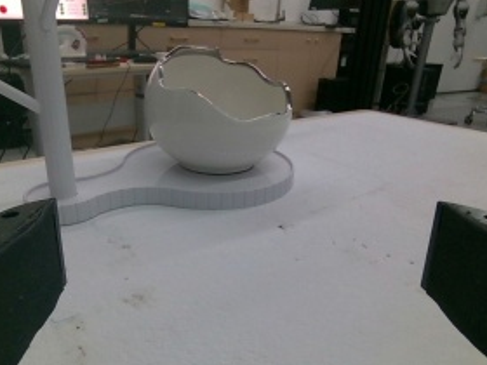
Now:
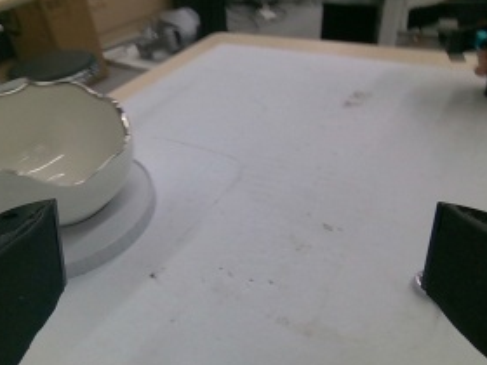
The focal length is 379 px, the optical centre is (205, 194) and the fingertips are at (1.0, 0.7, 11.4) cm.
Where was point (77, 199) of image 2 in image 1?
[231, 139]
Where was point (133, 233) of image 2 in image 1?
[269, 192]
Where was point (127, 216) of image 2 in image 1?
[265, 180]
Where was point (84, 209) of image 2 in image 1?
[231, 158]
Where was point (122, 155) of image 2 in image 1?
[281, 117]
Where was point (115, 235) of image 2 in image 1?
[252, 187]
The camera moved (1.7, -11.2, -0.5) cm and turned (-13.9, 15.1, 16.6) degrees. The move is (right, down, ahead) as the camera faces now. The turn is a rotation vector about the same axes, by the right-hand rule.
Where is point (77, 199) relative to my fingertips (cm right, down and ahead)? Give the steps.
Same point in image 1: (231, 139)
Lens distortion: small
Without the rotation = (231, 139) rotated by (13.9, -15.1, -16.6) degrees = (96, 47)
Shift in y = 47 − 199 = -152 px
Pixels from centre = 47 − 194 = -147 px
Depth = (focal length × move down − pixels from centre × move ahead) ÷ shift = (379 × (-11.2) − (-147) × (-0.5)) ÷ (-152) = (-4244.8 − 73.5) ÷ (-152) = -4318.3 ÷ (-152) = 28.4 cm
Right of the camera = (x − centre x) × depth ÷ focal length = (77 − 205) × 28.4 ÷ 379 = -9.6 cm
Down from the camera = (y − centre y) × depth ÷ focal length = (199 − 194) × 28.4 ÷ 379 = 0.4 cm
From the fingertips = (right, down, depth) − fingertips = (-9.6, 0.4, 28.4) − (1.0, 0.7, 11.4) = (-10.6, -0.3, 17.0) cm
Is that point where the fingertips would close? no
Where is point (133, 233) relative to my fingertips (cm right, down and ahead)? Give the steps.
Same point in image 1: (269, 192)
Lens distortion: small
Without the rotation = (269, 192) rotated by (13.9, -15.1, -16.6) degrees = (153, 95)
Shift in y = 95 − 233 = -138 px
Pixels from centre = 95 − 194 = -99 px
Depth = (focal length × move down − pixels from centre × move ahead) ÷ shift = (379 × (-11.2) − (-99) × (-0.5)) ÷ (-138) = (-4244.8 − 49.5) ÷ (-138) = -4294.3 ÷ (-138) = 31.1 cm
Right of the camera = (x − centre x) × depth ÷ focal length = (133 − 205) × 31.1 ÷ 379 = -5.9 cm
Down from the camera = (y − centre y) × depth ÷ focal length = (233 − 194) × 31.1 ÷ 379 = 3.2 cm
From the fingertips = (right, down, depth) − fingertips = (-5.9, 3.2, 31.1) − (1.0, 0.7, 11.4) = (-6.9, 2.5, 19.7) cm
Is that point where the fingertips would close? no
